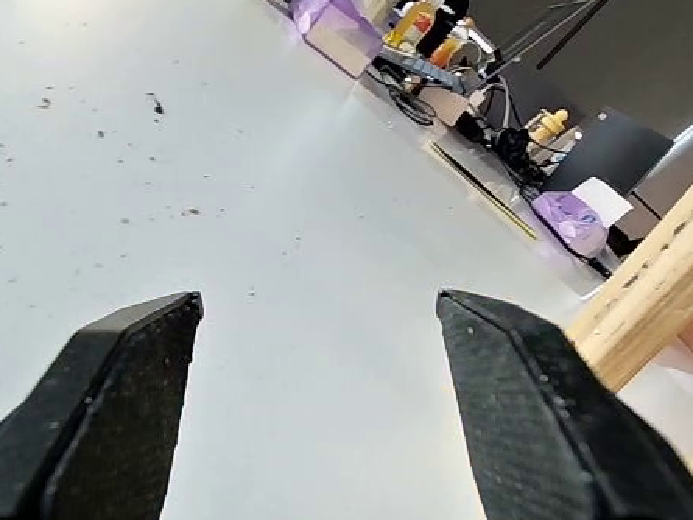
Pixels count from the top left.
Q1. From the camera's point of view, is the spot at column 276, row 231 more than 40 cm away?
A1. no

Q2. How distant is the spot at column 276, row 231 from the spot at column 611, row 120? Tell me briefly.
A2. About 106.3 cm, straight-line.

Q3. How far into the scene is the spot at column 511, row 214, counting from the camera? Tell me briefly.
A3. 74.1 cm.

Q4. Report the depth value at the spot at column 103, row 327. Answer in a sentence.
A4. I'd say 7.2 cm.

